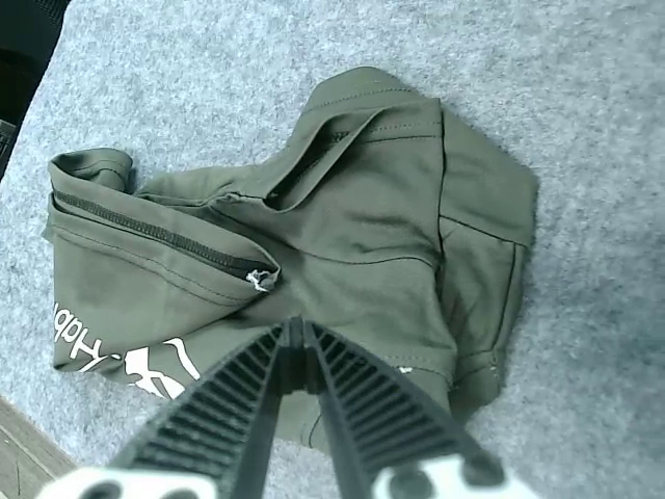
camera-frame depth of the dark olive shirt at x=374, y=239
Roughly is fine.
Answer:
About 23 centimeters
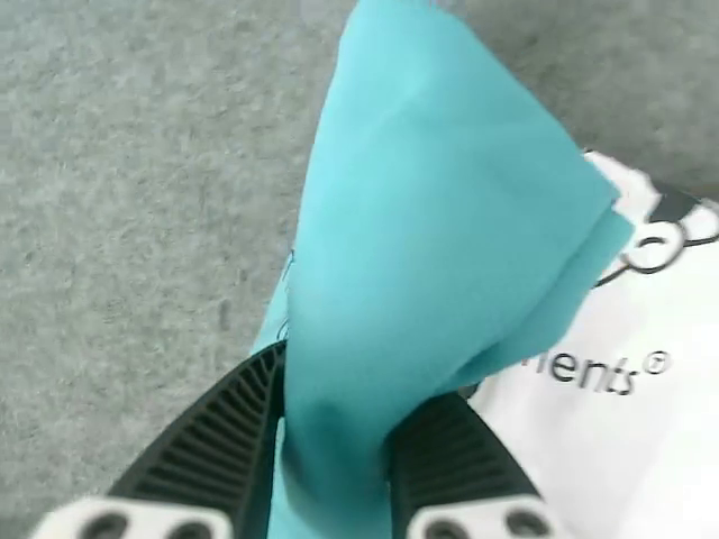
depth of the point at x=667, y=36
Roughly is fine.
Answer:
About 29 centimeters
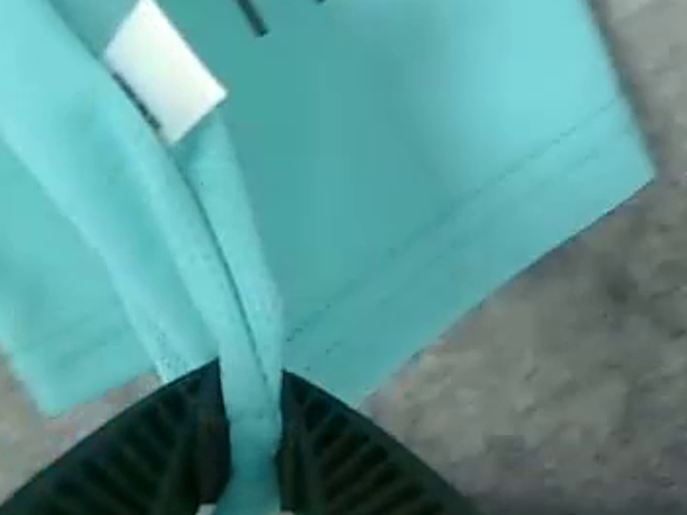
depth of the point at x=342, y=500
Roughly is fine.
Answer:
About 10 centimeters
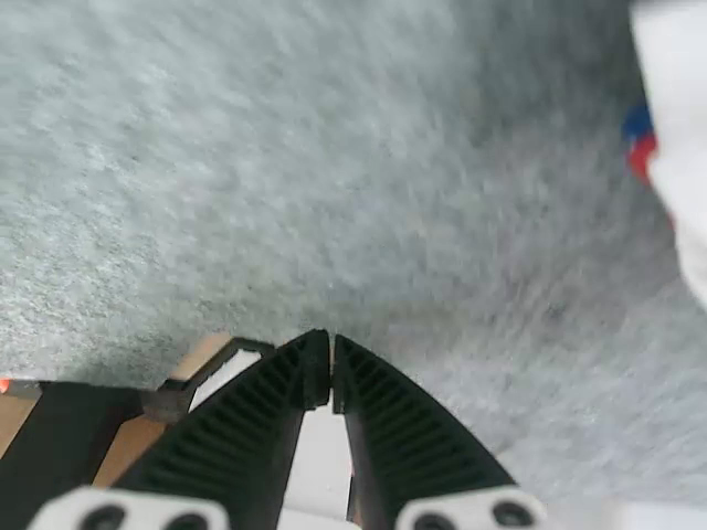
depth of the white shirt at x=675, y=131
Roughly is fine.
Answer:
About 9 centimeters
